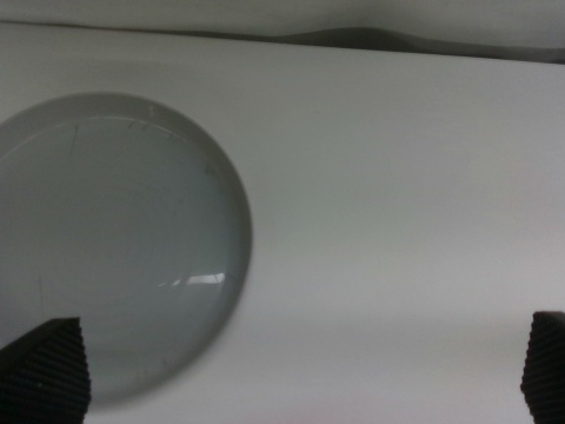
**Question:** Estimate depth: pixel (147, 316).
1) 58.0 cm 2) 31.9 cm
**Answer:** 2) 31.9 cm

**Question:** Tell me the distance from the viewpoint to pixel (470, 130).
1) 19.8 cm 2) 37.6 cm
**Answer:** 2) 37.6 cm

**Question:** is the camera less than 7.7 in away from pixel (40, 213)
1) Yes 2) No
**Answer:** 2) No

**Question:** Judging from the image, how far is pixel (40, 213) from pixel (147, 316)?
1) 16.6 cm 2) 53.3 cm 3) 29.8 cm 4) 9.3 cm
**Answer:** 4) 9.3 cm

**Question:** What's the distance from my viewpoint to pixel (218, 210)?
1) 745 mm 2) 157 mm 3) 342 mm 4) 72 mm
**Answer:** 3) 342 mm

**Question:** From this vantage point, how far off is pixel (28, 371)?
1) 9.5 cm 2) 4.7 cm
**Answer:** 1) 9.5 cm

